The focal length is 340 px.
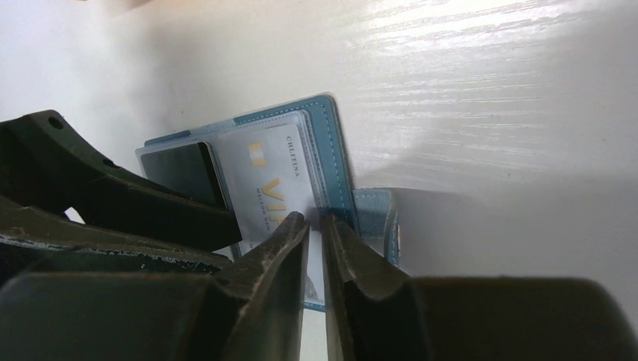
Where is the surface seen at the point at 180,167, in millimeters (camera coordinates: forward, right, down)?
(209, -86, -8)

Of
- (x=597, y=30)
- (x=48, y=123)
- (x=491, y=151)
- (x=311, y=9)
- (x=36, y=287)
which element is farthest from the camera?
(x=48, y=123)

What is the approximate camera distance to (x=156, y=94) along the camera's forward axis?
0.218 metres

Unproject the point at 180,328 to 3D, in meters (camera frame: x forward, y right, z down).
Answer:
(0.032, -0.013, 0.014)

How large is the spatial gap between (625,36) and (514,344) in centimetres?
9.6

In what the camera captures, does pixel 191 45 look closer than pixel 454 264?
No

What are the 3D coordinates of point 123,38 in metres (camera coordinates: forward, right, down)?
(0.223, -0.130, -0.094)

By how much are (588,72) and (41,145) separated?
219 mm

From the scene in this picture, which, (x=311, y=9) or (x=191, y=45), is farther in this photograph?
(x=191, y=45)

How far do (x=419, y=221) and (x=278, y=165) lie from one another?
0.226 feet

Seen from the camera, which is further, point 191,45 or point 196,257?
point 191,45

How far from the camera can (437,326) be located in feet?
0.102

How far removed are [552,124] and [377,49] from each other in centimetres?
6.2

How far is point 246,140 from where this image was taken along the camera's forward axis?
17.2 cm

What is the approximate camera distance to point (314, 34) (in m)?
0.138

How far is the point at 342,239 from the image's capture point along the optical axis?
0.109 metres

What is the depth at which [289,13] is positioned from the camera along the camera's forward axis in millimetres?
142

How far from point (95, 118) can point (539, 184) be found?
1.047 feet

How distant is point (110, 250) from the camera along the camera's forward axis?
0.134 meters

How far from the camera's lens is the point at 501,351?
3.0cm

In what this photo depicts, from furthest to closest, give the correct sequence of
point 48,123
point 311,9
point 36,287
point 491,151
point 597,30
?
point 48,123, point 311,9, point 491,151, point 597,30, point 36,287

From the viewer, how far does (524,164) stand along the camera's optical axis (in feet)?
0.348

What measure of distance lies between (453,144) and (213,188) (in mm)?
133
